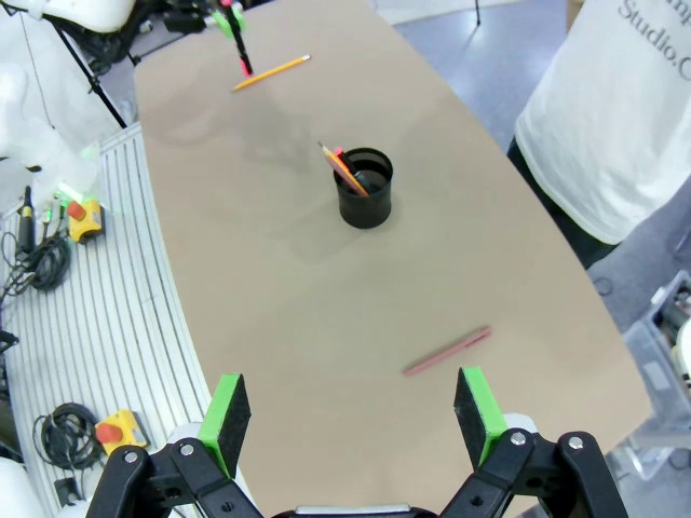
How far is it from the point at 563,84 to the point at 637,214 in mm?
273

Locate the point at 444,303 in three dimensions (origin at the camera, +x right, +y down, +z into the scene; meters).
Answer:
(0.142, 0.052, 0.553)

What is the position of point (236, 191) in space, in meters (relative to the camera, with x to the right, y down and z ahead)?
(-0.187, -0.131, 0.648)

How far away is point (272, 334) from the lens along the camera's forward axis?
0.557 meters

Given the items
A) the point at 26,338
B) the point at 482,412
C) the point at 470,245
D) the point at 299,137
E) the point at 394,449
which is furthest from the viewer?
the point at 26,338

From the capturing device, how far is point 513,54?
1.992 m

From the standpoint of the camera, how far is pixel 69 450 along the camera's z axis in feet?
1.982

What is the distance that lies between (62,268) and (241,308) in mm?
556

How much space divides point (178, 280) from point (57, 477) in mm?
573

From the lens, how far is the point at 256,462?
1.616 ft

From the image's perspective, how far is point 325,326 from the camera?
21.86 inches

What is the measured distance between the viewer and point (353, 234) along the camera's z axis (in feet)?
1.975

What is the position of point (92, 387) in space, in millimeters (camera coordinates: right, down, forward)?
(-533, 252, 678)

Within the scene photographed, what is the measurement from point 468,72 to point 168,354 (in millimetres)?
2058

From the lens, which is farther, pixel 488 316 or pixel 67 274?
pixel 67 274

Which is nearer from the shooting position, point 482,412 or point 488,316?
point 482,412

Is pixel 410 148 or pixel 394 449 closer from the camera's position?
pixel 394 449

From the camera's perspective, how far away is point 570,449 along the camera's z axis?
81mm

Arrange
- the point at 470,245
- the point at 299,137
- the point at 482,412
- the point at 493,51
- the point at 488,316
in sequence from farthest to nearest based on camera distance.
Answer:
the point at 493,51 > the point at 299,137 > the point at 470,245 > the point at 488,316 > the point at 482,412

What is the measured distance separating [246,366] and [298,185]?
304 mm

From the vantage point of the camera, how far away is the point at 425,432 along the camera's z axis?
1.611 ft

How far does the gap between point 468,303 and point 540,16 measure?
2713 mm

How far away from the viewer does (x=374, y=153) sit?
0.543 meters
